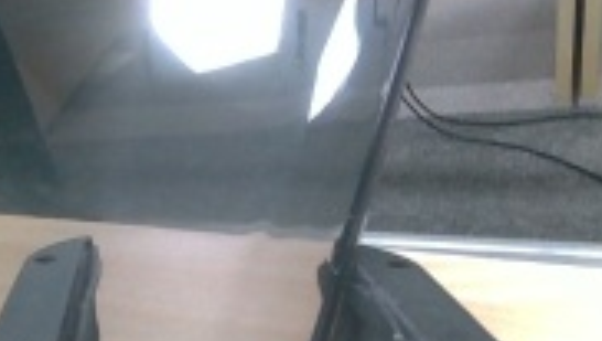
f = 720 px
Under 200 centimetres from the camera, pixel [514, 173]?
yes

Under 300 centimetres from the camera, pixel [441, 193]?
yes

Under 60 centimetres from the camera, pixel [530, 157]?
no

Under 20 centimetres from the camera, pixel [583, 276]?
no

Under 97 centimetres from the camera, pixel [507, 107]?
no

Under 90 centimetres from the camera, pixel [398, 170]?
no

